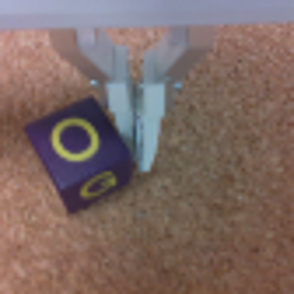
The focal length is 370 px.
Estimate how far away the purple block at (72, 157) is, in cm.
14.6
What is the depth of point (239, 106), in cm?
21.1
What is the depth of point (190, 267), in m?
0.17
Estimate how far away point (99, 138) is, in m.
0.15
